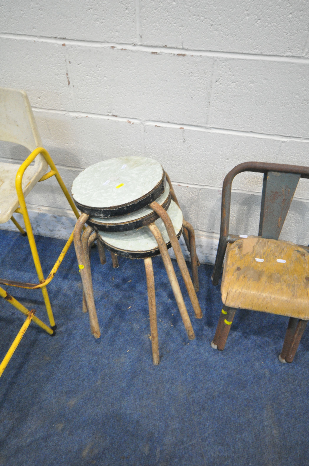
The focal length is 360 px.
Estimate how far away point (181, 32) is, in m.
1.015
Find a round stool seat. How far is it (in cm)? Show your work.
Position in the image: (118, 186)
Edges: (72, 196), (163, 175)
Size in the image = √((163 - 72)² + (196 - 175)²) = 93 px
Actual size ≈ 26.4 cm
Distance from the camera = focal length · actual size / size in the image = 360 · 26.4 / 93 = 102.2 cm
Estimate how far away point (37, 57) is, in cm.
116.3
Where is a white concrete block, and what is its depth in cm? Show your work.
Position in the image: (140, 85)
Edges: (72, 75), (207, 93)
Size in the image = √((207 - 72)² + (93 - 75)²) = 136 px
Actual size ≈ 43.0 cm
Distance from the camera = focal length · actual size / size in the image = 360 · 43.0 / 136 = 113.8 cm
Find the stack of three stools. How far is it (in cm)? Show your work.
Position in the image: (133, 229)
Edges: (106, 161), (158, 363)
Size in the image = √((158 - 106)² + (363 - 161)²) = 209 px
Actual size ≈ 60.3 cm
Distance from the camera = focal length · actual size / size in the image = 360 · 60.3 / 209 = 103.9 cm
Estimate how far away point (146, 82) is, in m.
1.120
